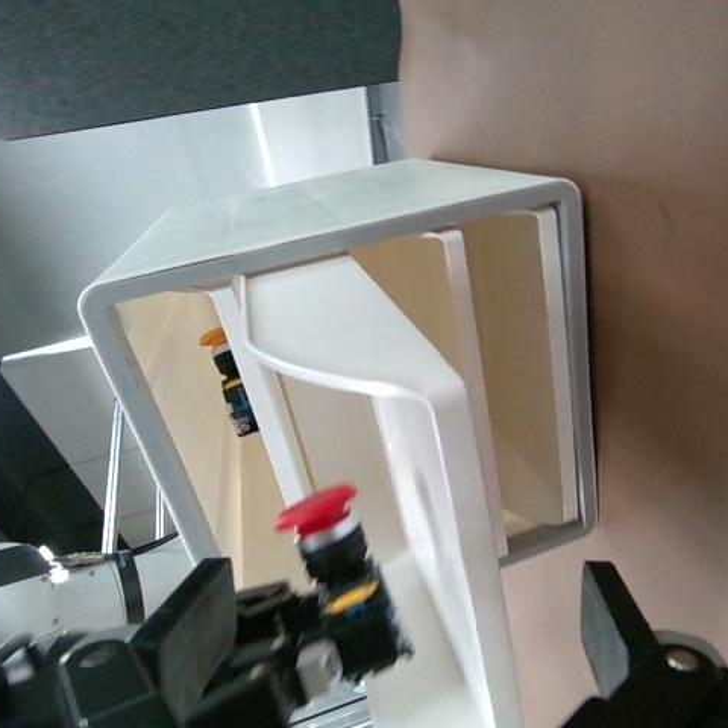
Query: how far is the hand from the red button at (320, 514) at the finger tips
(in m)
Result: 0.167
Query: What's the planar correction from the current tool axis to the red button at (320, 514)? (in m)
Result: 0.058 to the left and 0.030 down
